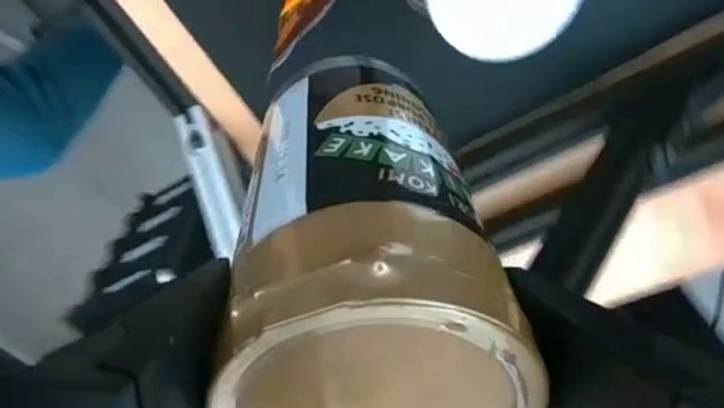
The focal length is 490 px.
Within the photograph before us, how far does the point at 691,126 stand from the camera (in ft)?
0.941

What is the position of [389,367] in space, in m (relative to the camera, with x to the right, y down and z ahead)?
(0.004, 0.028, 0.083)

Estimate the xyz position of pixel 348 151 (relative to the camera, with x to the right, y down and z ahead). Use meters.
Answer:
(-0.003, -0.011, 0.106)

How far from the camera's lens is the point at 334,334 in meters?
0.078

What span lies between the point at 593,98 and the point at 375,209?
0.237m

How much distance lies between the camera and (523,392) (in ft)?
0.279

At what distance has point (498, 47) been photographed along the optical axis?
0.556ft

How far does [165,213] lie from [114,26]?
0.647 ft

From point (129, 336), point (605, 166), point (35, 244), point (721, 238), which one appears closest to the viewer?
point (129, 336)

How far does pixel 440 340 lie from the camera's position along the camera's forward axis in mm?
81

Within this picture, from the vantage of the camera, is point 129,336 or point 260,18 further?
point 260,18

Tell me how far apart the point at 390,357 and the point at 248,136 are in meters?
0.242

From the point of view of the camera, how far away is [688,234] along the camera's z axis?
14.05 inches

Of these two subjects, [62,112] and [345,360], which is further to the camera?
[62,112]

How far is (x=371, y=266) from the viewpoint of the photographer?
81 mm

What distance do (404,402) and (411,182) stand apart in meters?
0.041

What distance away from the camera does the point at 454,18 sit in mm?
160

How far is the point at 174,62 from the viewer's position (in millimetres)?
272

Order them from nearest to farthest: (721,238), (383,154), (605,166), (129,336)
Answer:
1. (129,336)
2. (383,154)
3. (605,166)
4. (721,238)

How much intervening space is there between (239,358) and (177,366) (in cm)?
1.3

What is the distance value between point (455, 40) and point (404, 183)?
0.284ft

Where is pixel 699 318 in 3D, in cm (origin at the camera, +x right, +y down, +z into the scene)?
(30.1, 10.2, 45.7)

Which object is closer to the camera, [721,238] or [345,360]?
[345,360]
